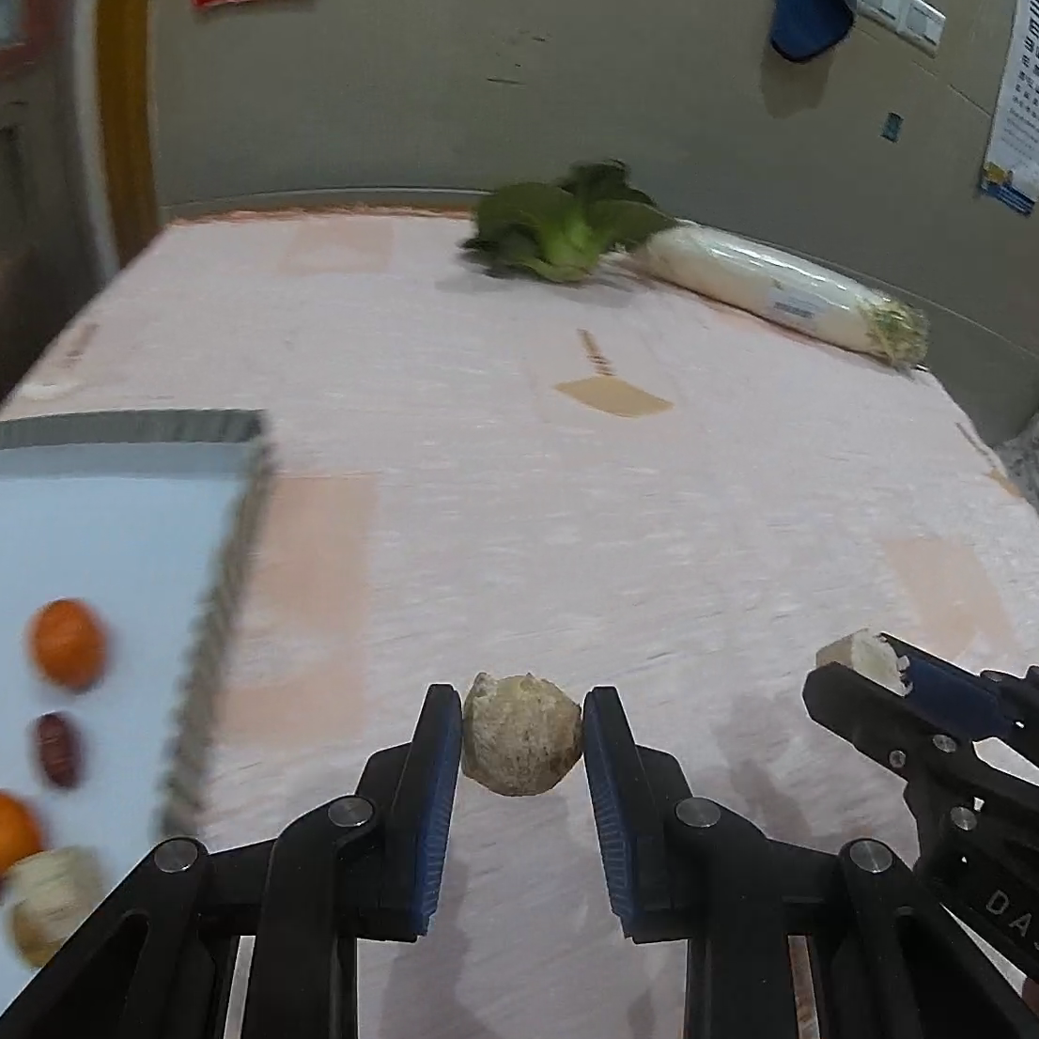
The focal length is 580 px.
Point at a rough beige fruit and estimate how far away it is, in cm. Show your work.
Location: (523, 728)
Endpoints: (522, 675), (522, 795)
Size in the image = 795 - 675 = 120 px
Physical size ≈ 2.7 cm
Distance from the camera = focal length * physical size / size in the image = 580 * 2.7 / 120 = 13.1 cm
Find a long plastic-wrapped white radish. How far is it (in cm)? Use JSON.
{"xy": [748, 274], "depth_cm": 43.9}
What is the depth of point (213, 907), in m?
0.063
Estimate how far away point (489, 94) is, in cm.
53.5
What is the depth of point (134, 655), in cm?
19.2
